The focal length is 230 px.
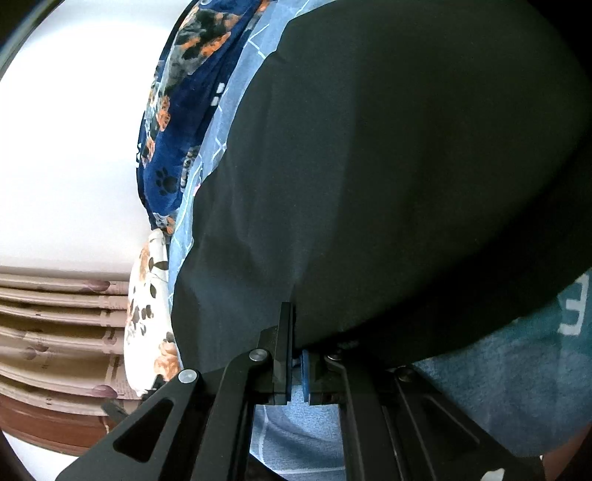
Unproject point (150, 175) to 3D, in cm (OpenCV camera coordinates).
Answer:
(-34.5, -18.0, 44.1)

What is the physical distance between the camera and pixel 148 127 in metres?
0.409

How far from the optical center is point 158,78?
0.337m

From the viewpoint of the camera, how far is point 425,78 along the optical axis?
0.212ft

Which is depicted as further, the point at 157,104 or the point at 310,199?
the point at 157,104

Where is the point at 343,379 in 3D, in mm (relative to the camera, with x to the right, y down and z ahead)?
(16, 44, 68)

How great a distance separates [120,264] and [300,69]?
3.863ft

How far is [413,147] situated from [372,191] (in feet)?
0.083

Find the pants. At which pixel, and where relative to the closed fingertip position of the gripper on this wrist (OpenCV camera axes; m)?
(389, 167), offset (0.036, -0.070, -0.048)

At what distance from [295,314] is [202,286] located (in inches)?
5.98

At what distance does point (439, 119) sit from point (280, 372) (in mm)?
113

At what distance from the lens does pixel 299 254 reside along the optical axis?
0.117 m

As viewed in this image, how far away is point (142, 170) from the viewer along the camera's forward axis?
489 mm

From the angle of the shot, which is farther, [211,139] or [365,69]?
[211,139]

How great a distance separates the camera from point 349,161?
95mm

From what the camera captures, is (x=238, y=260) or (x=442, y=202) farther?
(x=238, y=260)

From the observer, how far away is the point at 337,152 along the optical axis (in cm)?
10.1

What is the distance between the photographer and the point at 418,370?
2.90 inches
